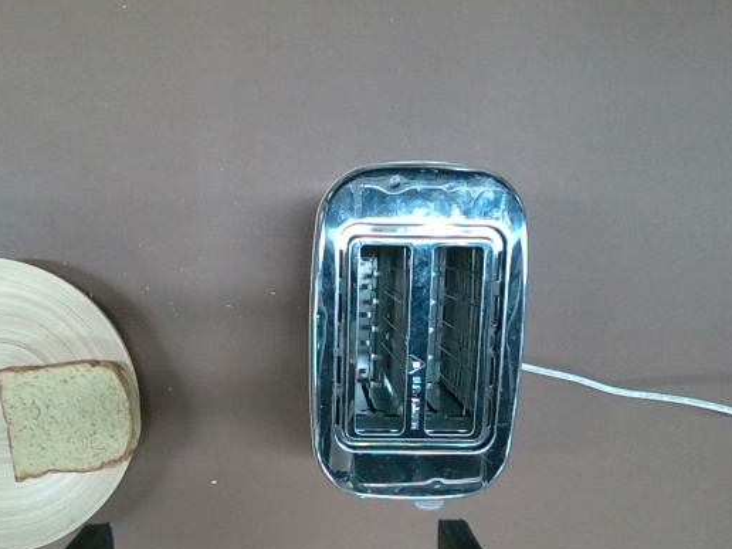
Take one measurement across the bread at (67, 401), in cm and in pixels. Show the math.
True size ≈ 11.1 cm
Edges: (63, 363), (77, 471)
Size in the image = √((77 - 63)² + (471 - 363)²) = 109 px
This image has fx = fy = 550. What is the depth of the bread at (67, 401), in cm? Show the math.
Depth = focal length × true size / size in the image = 550 × 11.1 / 109 = 56.0 cm
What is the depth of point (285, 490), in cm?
60.7
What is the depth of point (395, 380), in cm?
44.4
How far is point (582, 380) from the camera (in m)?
0.58
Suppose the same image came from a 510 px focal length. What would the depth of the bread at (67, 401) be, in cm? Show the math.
Depth = focal length × true size / size in the image = 510 × 11.1 / 109 = 51.9 cm
